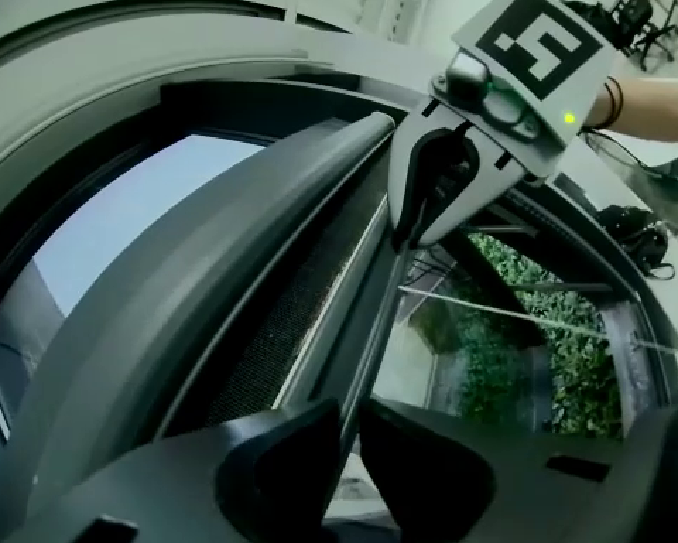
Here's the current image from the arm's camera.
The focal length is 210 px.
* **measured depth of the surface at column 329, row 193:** 163 mm
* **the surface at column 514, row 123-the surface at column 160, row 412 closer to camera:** the surface at column 160, row 412
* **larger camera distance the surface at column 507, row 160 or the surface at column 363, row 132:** the surface at column 363, row 132
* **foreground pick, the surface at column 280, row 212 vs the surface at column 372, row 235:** the surface at column 280, row 212
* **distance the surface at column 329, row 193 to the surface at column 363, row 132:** 131 mm
